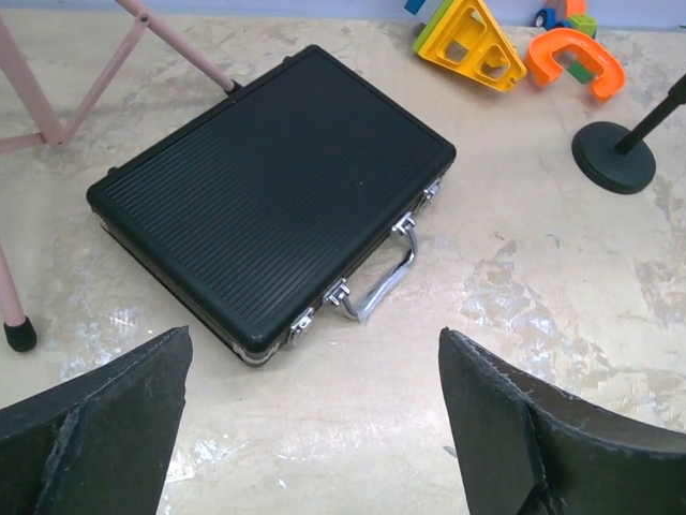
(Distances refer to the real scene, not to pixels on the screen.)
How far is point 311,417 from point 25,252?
0.972 ft

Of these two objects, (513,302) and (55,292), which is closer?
(55,292)

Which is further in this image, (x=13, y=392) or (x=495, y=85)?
(x=495, y=85)

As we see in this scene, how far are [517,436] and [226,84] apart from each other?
49.8 cm

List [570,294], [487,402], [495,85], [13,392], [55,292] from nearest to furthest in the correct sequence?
[487,402] → [13,392] → [55,292] → [570,294] → [495,85]

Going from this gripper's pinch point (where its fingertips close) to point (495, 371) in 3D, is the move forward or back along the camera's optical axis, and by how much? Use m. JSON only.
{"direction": "back", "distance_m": 0.045}

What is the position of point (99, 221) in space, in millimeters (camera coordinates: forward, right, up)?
(409, -219, 32)

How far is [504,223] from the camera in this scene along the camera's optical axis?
52.4 cm

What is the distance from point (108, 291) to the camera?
1.339 feet

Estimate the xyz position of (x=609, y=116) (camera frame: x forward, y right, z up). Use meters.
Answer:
(0.644, 0.373, 0.197)

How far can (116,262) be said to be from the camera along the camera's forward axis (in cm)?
42.1

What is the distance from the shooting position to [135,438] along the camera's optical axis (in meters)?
0.104

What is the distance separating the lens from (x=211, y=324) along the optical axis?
37.1 centimetres

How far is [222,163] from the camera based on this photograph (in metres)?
0.414

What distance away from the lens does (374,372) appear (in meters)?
0.419

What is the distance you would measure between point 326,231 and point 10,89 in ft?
1.259

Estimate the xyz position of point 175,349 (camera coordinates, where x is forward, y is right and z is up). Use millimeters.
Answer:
(131, -48, -26)

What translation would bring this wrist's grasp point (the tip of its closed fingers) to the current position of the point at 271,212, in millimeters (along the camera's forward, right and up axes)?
(254, -53, 64)

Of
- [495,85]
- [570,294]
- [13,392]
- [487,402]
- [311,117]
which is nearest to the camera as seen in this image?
[487,402]

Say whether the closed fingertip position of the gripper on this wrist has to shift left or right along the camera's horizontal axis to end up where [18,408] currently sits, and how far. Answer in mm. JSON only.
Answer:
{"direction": "left", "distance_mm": 51}

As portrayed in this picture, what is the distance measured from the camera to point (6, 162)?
44.6 cm

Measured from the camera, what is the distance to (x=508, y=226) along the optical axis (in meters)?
0.523

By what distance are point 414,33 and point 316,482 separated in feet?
1.911

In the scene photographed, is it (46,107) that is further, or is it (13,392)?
(46,107)

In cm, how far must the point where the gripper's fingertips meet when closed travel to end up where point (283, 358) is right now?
27.3

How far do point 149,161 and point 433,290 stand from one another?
29.4cm

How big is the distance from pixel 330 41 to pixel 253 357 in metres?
0.445
